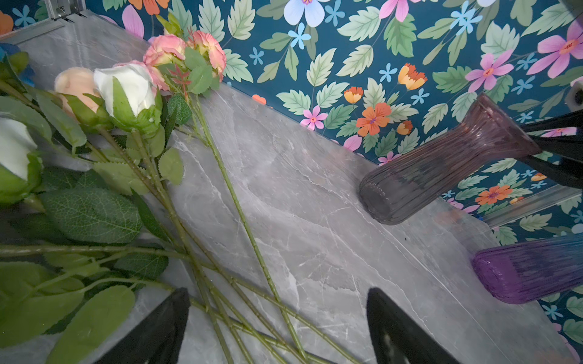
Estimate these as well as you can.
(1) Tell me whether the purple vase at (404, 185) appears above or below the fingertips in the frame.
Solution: above
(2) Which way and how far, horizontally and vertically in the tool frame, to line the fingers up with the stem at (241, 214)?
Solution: 4.7 cm to the left / 5.0 cm down
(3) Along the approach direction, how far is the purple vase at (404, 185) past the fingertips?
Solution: 24.3 cm
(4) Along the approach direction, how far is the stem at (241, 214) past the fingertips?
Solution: 13.5 cm
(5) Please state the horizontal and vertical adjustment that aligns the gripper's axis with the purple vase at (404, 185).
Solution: 20.8 cm to the right / 7.0 cm down
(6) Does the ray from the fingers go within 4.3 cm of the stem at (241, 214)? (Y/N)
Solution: N
